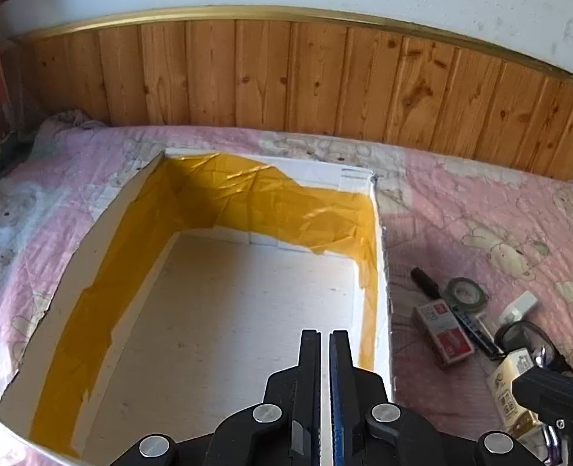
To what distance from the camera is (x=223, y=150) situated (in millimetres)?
578

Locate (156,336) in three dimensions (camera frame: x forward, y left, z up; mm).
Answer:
(329, 128, -99)

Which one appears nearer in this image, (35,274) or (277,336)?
(277,336)

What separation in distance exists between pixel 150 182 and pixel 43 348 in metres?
0.199

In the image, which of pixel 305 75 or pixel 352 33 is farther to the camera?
pixel 305 75

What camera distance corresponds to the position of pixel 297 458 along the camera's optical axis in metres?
0.066

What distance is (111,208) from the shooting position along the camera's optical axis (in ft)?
0.951

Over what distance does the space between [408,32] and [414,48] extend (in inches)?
1.15

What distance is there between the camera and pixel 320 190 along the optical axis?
14.24 inches

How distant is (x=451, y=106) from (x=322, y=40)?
0.830 feet

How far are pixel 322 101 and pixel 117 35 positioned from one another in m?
0.402

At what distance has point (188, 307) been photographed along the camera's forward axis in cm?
35.7

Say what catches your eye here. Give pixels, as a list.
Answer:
- open cardboard box (387,269)

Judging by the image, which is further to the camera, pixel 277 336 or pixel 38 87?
pixel 38 87

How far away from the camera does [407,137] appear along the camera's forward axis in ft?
2.042

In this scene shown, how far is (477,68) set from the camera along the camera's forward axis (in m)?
0.514

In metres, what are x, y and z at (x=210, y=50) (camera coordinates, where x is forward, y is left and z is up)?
(0.559, 0.134, 0.311)

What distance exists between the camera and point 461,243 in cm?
44.5
